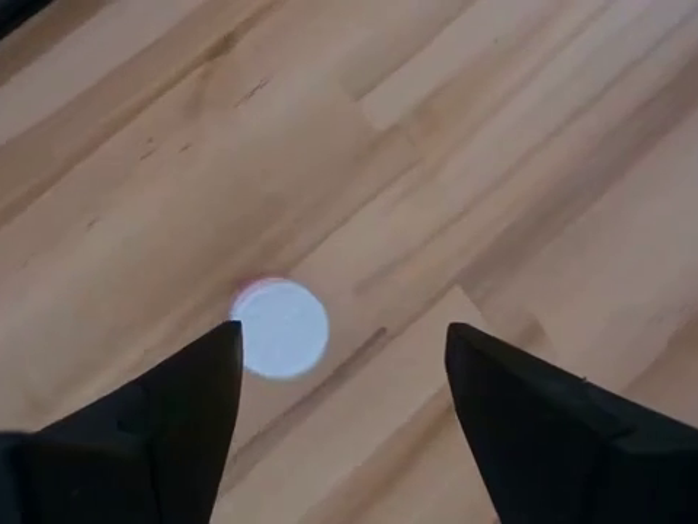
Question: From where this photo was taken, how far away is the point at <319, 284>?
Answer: Roughly 26.7 cm from the viewpoint.

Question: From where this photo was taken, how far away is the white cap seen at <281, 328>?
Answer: Roughly 18.3 cm from the viewpoint.

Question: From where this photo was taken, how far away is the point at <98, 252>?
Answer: Roughly 23.4 cm from the viewpoint.

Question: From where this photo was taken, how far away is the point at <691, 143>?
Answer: Roughly 33.1 cm from the viewpoint.

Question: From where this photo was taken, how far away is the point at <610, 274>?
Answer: Roughly 31.9 cm from the viewpoint.

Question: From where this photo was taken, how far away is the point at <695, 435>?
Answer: Roughly 6.6 cm from the viewpoint.

